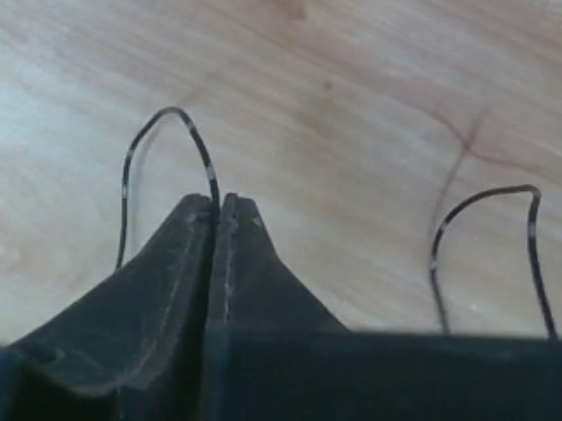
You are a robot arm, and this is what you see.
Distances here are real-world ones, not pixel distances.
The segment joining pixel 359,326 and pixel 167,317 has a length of 0.129 metres.
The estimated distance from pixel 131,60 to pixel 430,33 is 0.074 metres.
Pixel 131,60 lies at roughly 0.183 metres from the camera.
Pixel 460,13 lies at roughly 0.177 metres from the camera.
